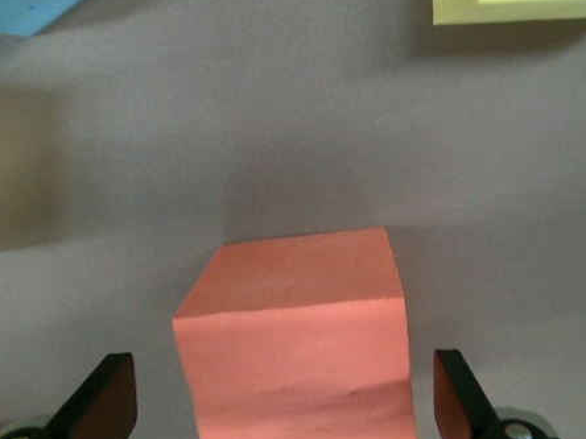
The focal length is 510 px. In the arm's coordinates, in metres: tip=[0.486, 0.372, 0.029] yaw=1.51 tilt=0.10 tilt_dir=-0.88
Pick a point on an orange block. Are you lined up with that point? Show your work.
Orange block: at (294, 352)
Where the gripper would land: (285, 360)
Offset right in the picture ≈ 0.007 m
Offset up in the picture ≈ 0.019 m
Picture right, in the arm's axes = (cos(yaw), sin(yaw)) = (cos(1.51), sin(1.51)) = (0.061, 0.998)
Picture up, in the arm's axes = (-sin(yaw), cos(yaw)) = (-0.998, 0.061)
Move = offset right · picture right + offset up · picture up = 0.007 · (0.061, 0.998) + 0.019 · (-0.998, 0.061) = (-0.019, 0.008) m
New position = tip + move = (0.486, 0.372) + (-0.019, 0.008) = (0.467, 0.380) m
Distance to move = √((-0.019)² + 0.008²) = 0.021 m
Lined up (within 0.02 m)? 0.021 ≥ 0.02, so no
